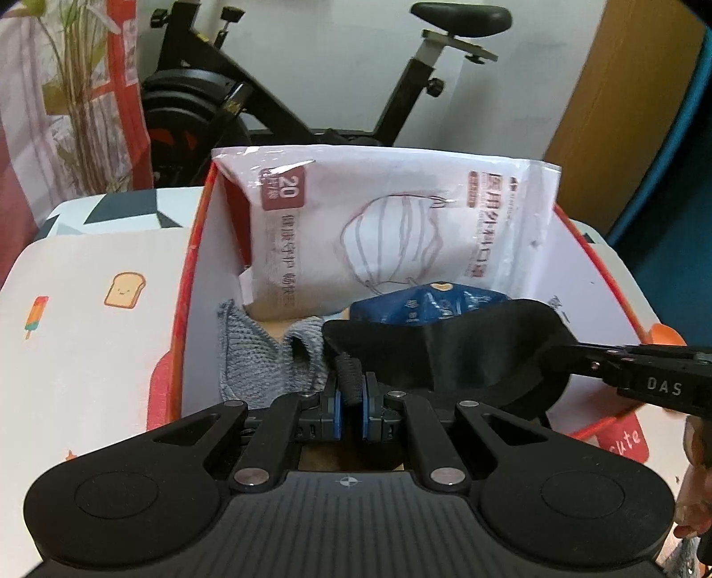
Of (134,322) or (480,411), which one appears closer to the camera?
(480,411)

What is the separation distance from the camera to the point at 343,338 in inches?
6.07

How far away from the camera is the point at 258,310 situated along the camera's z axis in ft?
0.81

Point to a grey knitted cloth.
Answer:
[263,356]

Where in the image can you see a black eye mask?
[445, 351]

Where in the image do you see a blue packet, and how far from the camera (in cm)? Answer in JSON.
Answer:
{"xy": [423, 303], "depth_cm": 22.7}

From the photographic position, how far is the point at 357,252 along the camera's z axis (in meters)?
0.24

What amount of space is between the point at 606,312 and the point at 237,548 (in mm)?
282

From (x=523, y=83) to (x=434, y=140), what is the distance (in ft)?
1.59

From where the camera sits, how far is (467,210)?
250 millimetres

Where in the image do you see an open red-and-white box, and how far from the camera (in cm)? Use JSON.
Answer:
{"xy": [200, 285], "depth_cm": 15.2}

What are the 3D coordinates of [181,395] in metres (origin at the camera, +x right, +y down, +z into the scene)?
(-0.062, 0.035, 0.109)

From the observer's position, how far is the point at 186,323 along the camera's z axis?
0.419 feet

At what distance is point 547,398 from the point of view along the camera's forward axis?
0.17 meters

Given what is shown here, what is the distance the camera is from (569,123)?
0.49 metres

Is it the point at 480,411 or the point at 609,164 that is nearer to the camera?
the point at 480,411

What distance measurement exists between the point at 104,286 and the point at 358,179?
0.864ft

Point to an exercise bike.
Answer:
(267,89)

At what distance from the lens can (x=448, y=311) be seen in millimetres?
227

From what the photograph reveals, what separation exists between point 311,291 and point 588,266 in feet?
0.76

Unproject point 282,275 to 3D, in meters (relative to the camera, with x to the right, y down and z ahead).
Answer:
(-0.048, -0.017, 0.232)

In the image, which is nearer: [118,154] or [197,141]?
[118,154]
